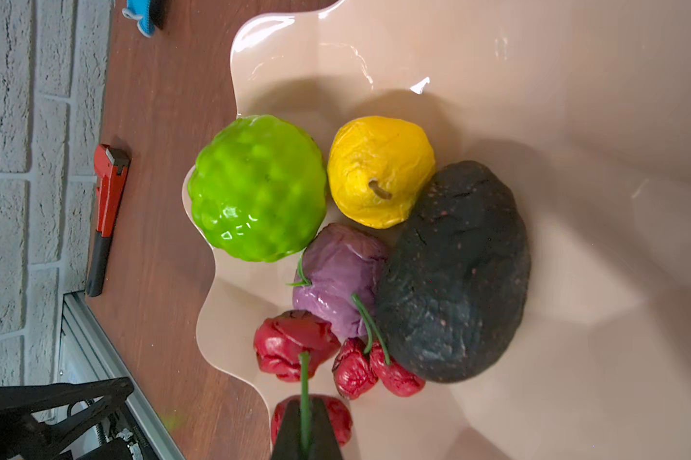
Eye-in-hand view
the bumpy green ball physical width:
6.9 centimeters
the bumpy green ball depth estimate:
15.0 centimeters
